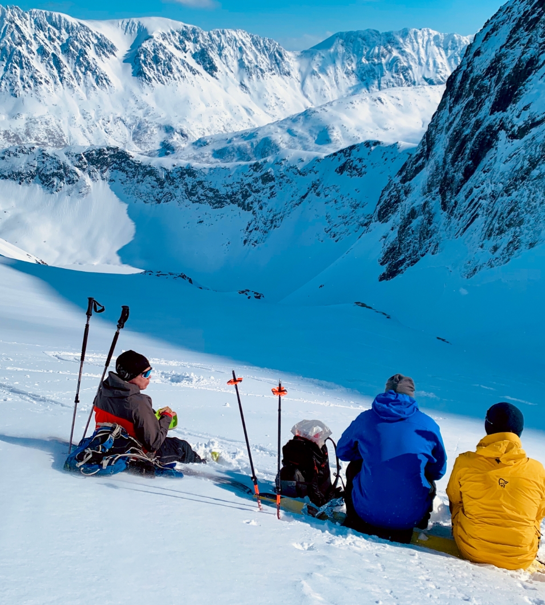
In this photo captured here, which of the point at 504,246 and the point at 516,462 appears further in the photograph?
the point at 504,246

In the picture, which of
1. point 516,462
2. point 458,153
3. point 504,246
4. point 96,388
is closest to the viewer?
point 516,462

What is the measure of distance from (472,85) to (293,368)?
39431 mm

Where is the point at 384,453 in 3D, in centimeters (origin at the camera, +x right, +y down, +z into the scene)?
(81, 109, 379)

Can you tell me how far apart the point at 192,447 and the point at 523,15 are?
4504cm

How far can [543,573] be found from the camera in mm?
3482

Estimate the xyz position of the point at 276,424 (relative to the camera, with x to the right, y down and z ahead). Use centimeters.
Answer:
(6, 170, 729)

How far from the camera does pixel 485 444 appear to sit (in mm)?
3582

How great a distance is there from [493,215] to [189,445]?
108 ft

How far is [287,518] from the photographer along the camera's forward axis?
13.1 ft

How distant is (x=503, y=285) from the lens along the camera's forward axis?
28.6 metres

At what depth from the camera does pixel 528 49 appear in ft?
120

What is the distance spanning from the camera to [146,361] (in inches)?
179

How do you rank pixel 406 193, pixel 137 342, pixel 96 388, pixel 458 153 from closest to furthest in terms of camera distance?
pixel 96 388 < pixel 137 342 < pixel 458 153 < pixel 406 193

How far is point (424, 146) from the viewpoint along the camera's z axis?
5331 centimetres

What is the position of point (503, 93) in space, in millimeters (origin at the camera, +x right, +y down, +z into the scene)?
(16788, -15188, 38031)

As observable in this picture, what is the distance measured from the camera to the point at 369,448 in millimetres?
3861

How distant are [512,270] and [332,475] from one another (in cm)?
2698

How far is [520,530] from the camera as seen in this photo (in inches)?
136

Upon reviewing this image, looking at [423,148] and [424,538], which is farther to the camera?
[423,148]

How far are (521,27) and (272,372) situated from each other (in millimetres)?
38922

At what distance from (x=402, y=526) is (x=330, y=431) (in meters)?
1.10
